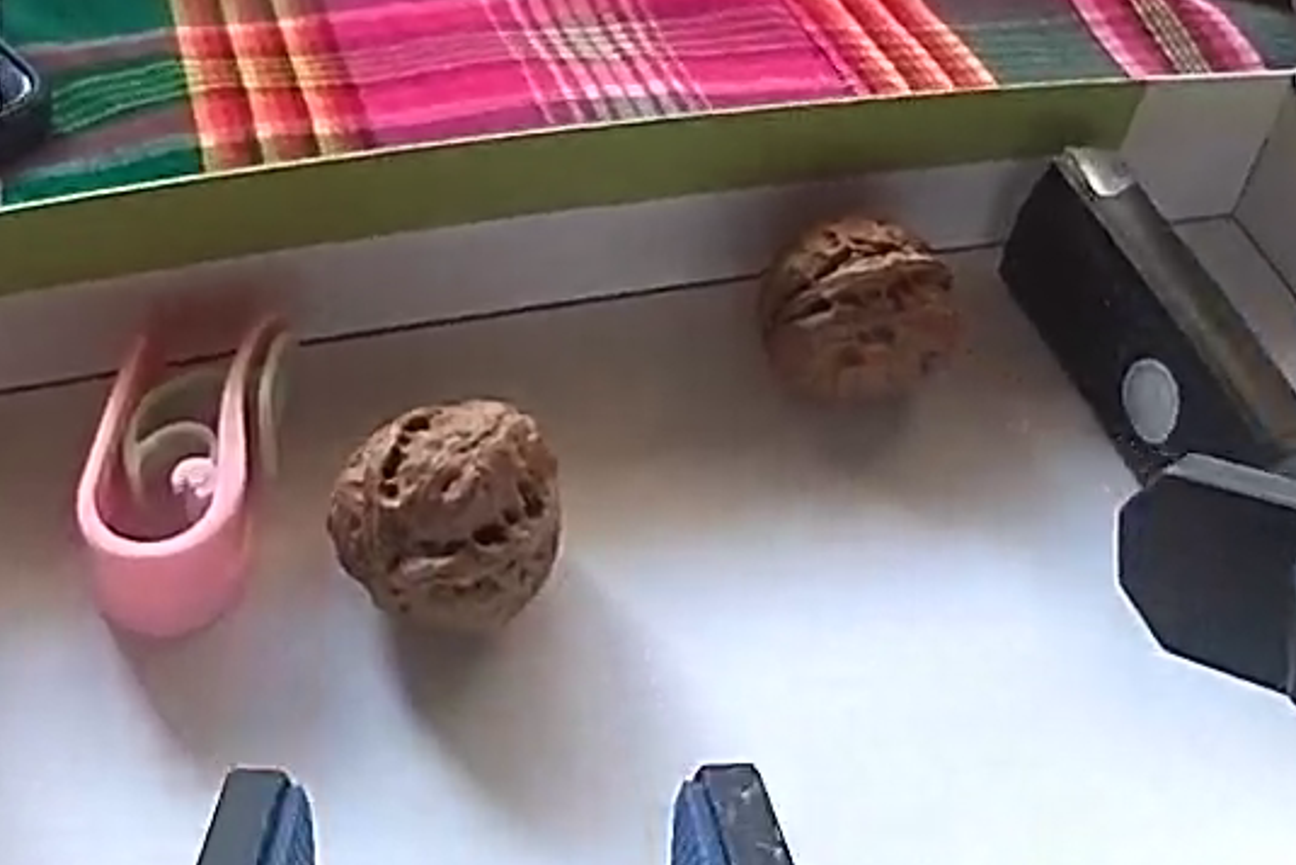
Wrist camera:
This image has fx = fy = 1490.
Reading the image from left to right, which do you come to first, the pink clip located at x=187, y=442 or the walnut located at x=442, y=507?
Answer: The pink clip.
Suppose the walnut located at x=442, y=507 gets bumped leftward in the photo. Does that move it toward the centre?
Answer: No.
